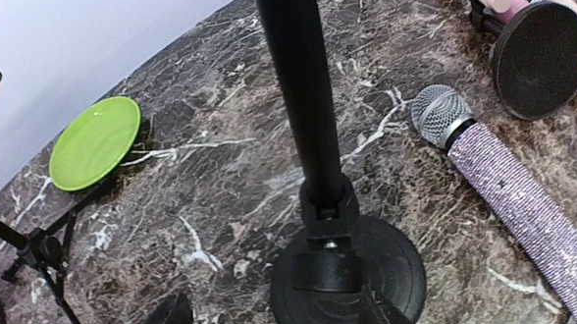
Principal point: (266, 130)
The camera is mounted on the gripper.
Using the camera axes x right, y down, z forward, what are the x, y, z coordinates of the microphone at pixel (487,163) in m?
(0.160, 0.023, 0.208)
